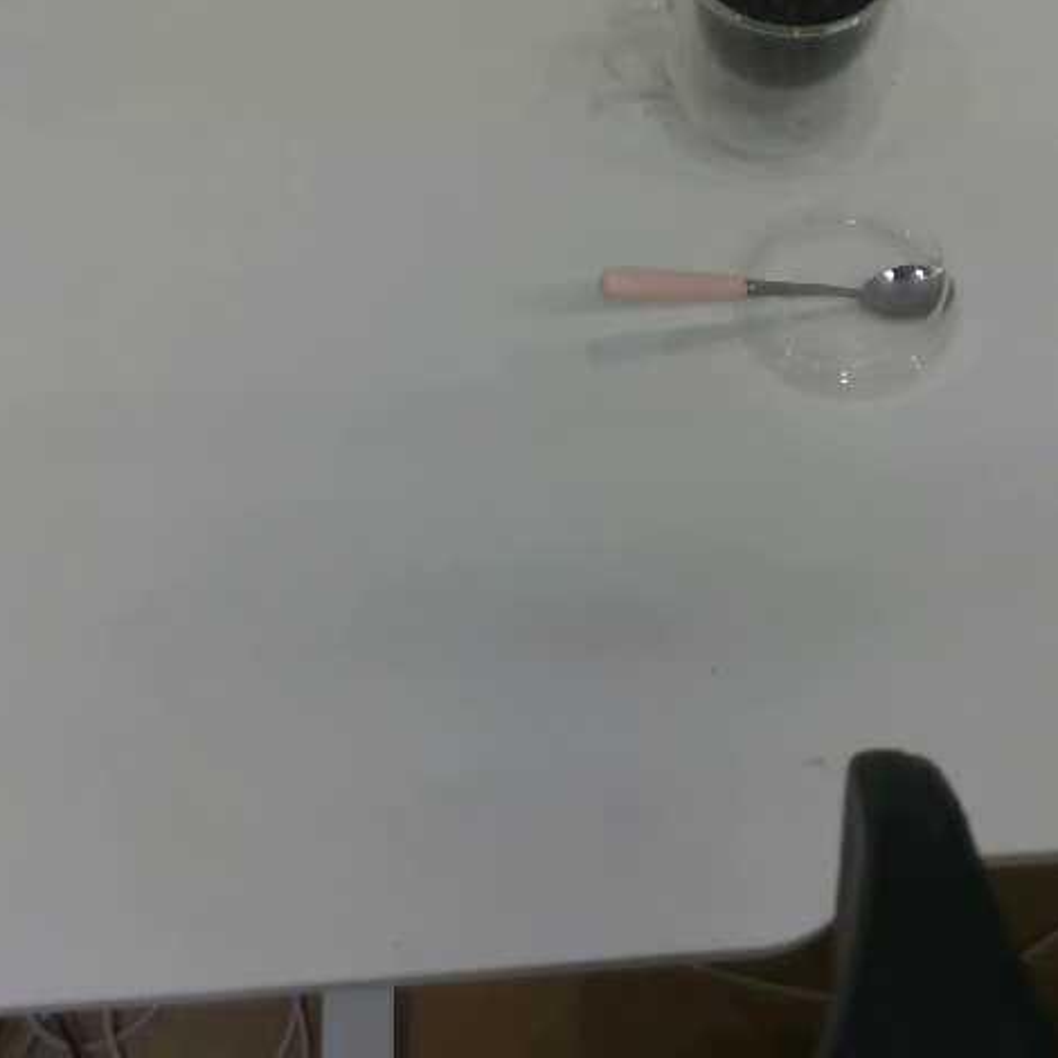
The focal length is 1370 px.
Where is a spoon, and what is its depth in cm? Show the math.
Pixel: (901, 291)
Edges: (599, 291), (944, 291)
Size in pixels = 944 − 599 = 345 px
True size ≈ 13.9 cm
Depth = focal length × true size ÷ size in pixels = 1370 × 13.9 ÷ 345 = 55.2 cm
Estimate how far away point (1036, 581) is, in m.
0.509
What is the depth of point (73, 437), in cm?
53.9
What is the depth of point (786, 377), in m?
0.548
